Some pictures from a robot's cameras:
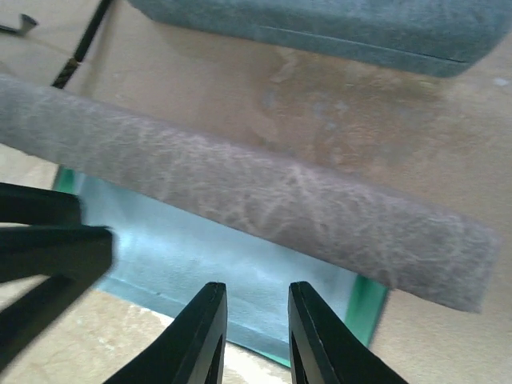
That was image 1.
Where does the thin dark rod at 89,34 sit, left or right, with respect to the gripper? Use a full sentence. The thin dark rod at 89,34 lies to the gripper's left.
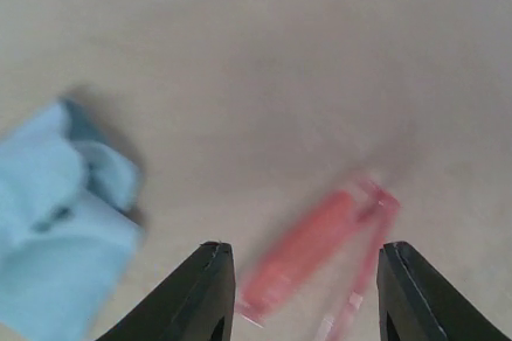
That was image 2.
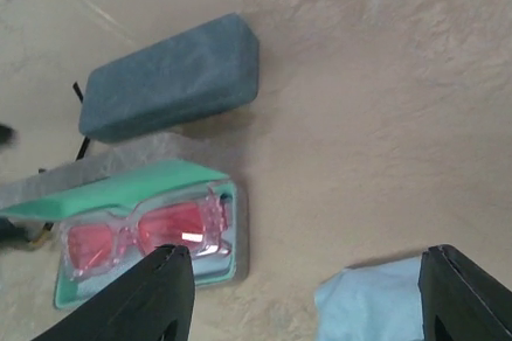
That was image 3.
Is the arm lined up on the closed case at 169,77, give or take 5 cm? no
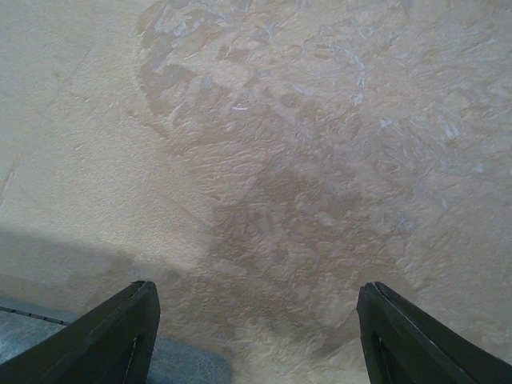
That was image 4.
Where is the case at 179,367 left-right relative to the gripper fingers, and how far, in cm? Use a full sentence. Measured sideways from the fingers, the position of the case at 179,367 is 2.9 cm left.
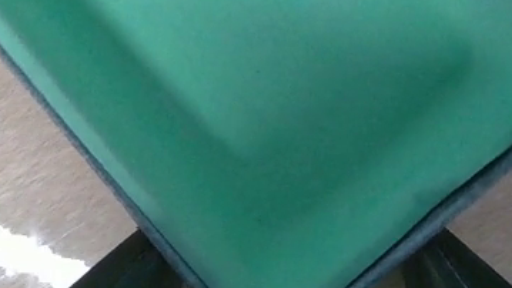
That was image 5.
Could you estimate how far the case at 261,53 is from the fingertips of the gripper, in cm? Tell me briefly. Distance from the fingertips to the case at 261,53: 3.5 cm.
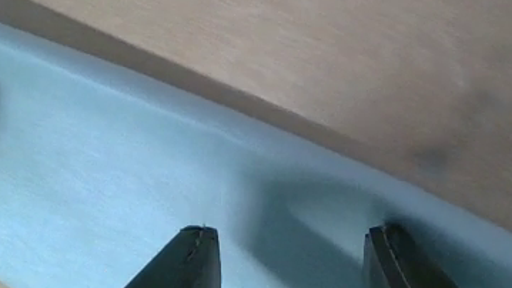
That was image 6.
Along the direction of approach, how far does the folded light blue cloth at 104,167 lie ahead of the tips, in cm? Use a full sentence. The forward distance from the fingertips along the gripper's pointing direction to the folded light blue cloth at 104,167 is 2.3 cm.
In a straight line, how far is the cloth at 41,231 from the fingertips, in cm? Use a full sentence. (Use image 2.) The Euclidean distance from the gripper fingertips to the cloth at 41,231 is 13.4 cm.
